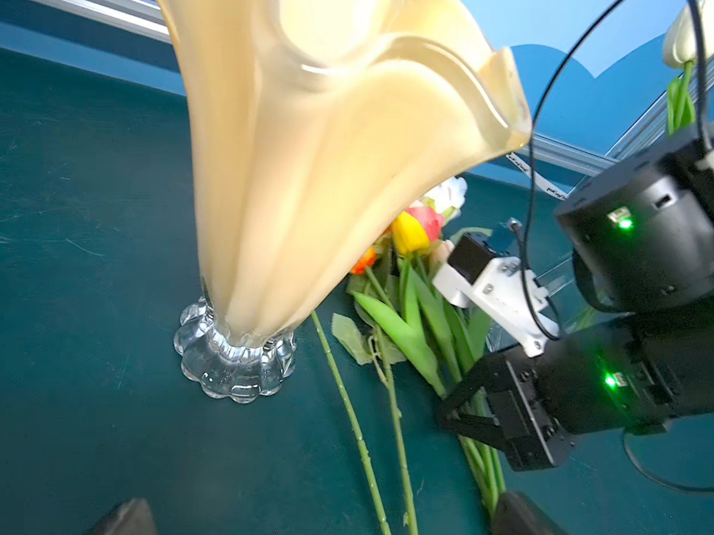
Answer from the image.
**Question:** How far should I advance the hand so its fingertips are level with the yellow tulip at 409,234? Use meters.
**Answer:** 0.279 m.

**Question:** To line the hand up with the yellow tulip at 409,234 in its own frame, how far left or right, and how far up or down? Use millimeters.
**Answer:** You'd move 80 mm right and 41 mm down.

